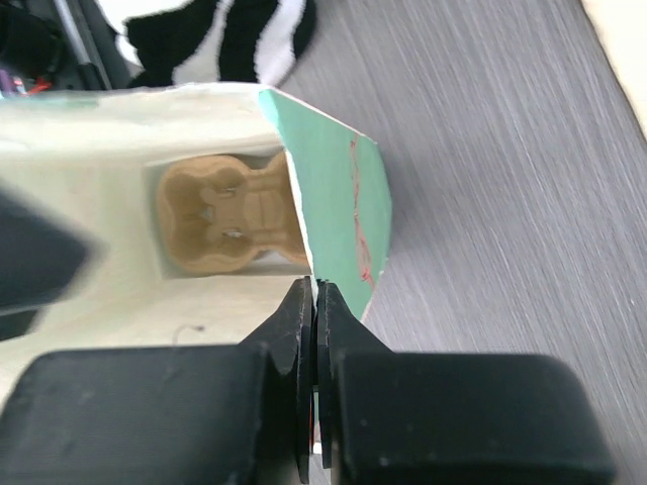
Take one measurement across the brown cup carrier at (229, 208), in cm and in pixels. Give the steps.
Physical span ≈ 10.2 cm
Endpoints: (225, 156), (235, 270)
Span in the image = √((235 - 225)² + (270 - 156)²) = 114 px
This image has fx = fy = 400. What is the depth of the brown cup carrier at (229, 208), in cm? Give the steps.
Depth = focal length × physical span / span in the image = 400 × 10.2 / 114 = 35.8 cm
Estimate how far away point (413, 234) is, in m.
0.379
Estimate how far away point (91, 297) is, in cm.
29.0
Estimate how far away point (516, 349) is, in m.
0.373
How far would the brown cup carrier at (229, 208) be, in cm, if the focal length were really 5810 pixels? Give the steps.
Depth = focal length × physical span / span in the image = 5810 × 10.2 / 114 = 519.8 cm
